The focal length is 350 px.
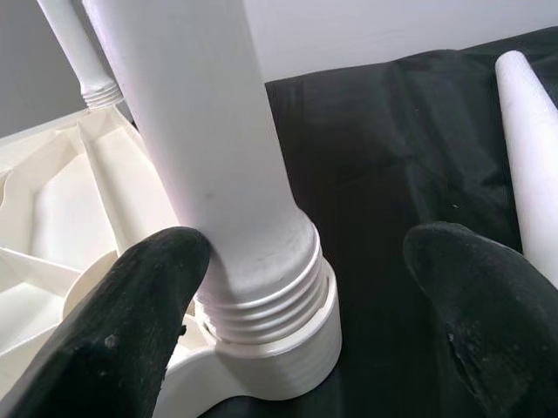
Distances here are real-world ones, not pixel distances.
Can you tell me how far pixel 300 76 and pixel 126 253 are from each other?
1.395 feet

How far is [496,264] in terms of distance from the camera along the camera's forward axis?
0.071 m

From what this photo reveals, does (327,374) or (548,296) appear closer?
(548,296)

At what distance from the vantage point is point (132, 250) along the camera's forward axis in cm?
8.0

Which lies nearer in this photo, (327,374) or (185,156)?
(185,156)

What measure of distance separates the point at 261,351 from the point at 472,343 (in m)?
0.066

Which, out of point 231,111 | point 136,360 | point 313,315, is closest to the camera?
point 136,360

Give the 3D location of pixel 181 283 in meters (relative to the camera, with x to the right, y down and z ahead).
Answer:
(-0.022, 0.018, 0.082)

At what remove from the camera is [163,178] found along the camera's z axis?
98 millimetres

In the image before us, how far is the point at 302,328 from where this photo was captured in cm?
11.7

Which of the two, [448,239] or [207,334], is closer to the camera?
[448,239]

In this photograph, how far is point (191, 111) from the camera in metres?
0.083

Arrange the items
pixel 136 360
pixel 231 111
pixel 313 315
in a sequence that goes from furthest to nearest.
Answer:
pixel 313 315, pixel 231 111, pixel 136 360

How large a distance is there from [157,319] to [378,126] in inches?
10.73

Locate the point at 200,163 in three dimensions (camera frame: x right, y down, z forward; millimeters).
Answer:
(-20, -11, 90)

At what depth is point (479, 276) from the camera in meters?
0.071

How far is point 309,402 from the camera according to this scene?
13.0 centimetres

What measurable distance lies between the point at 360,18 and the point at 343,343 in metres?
0.397

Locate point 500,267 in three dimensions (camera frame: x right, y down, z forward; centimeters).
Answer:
(4.4, 1.2, 6.9)

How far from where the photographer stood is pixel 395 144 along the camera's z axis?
272mm

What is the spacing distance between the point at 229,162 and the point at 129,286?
3.9cm

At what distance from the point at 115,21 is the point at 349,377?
13.7 cm

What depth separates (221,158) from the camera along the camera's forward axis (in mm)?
90
